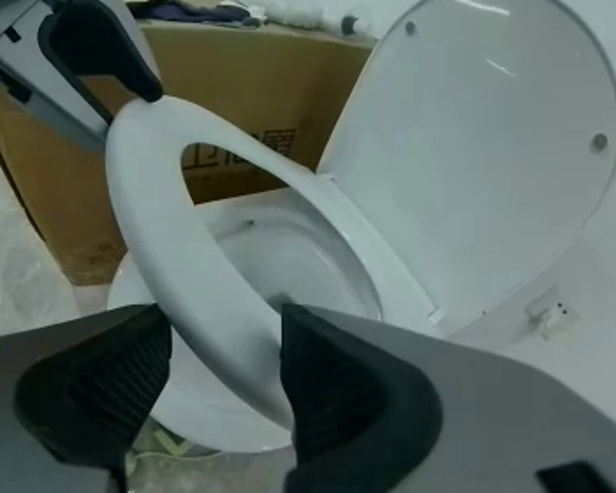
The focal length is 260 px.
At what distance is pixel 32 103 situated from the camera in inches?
3.05

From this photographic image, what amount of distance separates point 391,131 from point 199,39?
0.31 m

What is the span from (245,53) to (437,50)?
0.27m

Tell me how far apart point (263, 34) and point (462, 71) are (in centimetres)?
28.1

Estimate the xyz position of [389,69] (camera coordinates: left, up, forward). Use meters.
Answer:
(-0.135, 0.246, 0.346)

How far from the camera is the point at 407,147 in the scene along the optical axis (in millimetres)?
368

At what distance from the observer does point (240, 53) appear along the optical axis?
323 mm

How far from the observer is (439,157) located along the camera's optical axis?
13.39 inches

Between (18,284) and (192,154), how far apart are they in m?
0.65

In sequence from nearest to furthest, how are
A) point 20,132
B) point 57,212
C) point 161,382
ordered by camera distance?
point 161,382 → point 20,132 → point 57,212

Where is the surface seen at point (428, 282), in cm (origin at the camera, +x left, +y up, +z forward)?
(-17.0, -5.4, 39.2)

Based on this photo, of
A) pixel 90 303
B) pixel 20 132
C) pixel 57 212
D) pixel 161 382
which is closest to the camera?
pixel 161 382

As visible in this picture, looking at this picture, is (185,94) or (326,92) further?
(326,92)

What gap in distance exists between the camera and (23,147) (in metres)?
0.23

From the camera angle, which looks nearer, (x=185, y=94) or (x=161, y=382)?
(x=161, y=382)

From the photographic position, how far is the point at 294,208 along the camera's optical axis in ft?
1.54

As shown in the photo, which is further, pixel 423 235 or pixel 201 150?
pixel 201 150

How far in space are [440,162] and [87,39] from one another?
40.6 cm

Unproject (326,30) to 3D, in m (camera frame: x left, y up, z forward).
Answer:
(-0.076, 0.492, 0.514)

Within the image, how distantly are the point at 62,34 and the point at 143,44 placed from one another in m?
0.07

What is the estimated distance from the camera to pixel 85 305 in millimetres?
551

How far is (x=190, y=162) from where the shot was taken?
438 mm

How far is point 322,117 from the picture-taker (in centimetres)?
53.5
